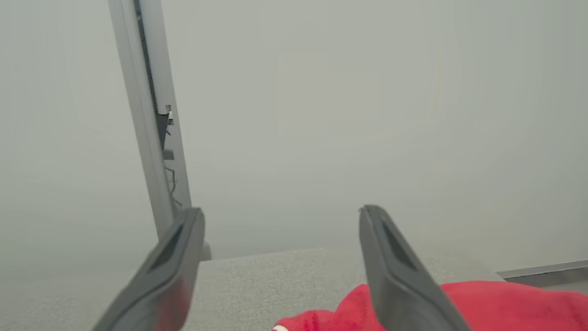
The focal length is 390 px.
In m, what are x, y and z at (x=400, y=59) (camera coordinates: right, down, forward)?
(0.183, -0.185, 0.691)

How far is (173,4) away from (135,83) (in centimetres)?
14.2

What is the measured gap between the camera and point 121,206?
687 millimetres

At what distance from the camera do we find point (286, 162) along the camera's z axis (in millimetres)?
714

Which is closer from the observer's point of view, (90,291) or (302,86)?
(90,291)

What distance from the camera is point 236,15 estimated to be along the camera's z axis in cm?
63.4

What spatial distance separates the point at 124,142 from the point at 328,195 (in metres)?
0.383

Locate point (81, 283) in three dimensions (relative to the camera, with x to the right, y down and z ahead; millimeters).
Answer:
(-242, 134, 420)

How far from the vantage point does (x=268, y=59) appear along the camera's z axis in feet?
2.165

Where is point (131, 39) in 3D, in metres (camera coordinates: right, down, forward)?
(-0.263, -0.204, 0.621)

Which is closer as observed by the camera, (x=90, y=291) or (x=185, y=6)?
(x=90, y=291)

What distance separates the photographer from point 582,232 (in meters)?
0.861

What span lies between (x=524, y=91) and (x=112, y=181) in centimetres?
77.5

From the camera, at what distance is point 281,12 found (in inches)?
25.30

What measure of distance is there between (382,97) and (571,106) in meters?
0.383

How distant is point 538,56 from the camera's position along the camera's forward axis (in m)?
0.727

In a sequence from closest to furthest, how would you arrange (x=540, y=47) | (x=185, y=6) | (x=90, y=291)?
(x=90, y=291)
(x=185, y=6)
(x=540, y=47)

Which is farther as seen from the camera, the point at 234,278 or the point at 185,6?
the point at 185,6

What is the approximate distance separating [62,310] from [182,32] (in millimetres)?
449

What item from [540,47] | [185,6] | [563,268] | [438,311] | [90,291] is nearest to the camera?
[438,311]

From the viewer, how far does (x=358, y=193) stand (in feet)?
2.468

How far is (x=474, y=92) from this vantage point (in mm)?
728

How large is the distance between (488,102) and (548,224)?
0.320 meters
